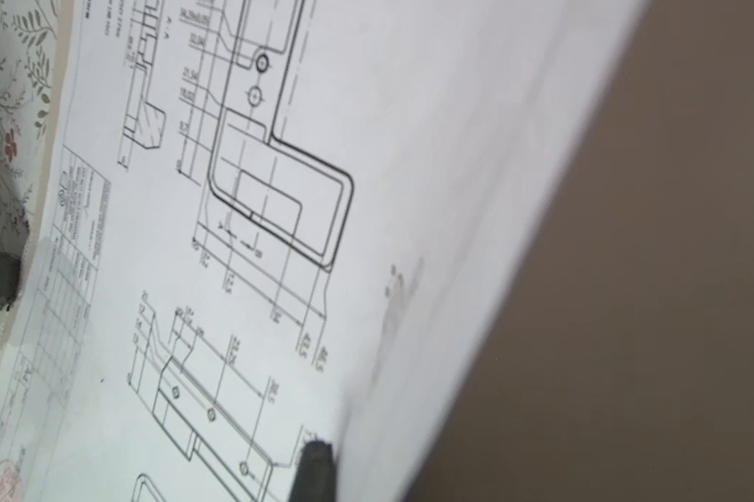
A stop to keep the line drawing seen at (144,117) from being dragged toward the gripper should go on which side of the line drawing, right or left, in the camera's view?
Right.
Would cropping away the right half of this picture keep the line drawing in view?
Yes.
